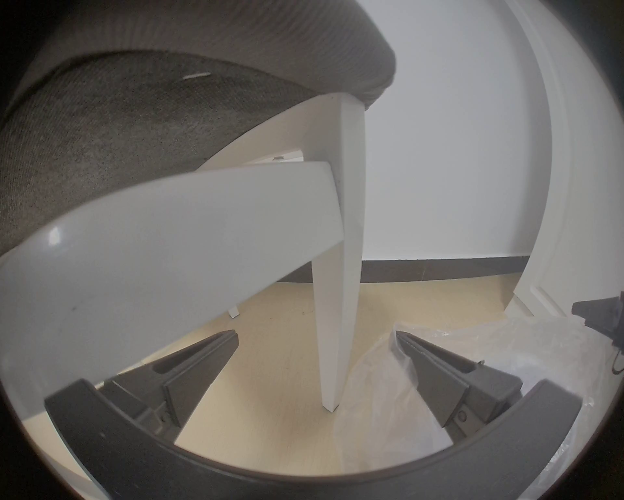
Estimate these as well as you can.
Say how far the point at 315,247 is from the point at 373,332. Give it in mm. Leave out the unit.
427
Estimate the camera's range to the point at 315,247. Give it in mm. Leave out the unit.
70
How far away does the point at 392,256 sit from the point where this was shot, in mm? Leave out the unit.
529
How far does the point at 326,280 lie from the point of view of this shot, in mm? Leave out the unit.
106
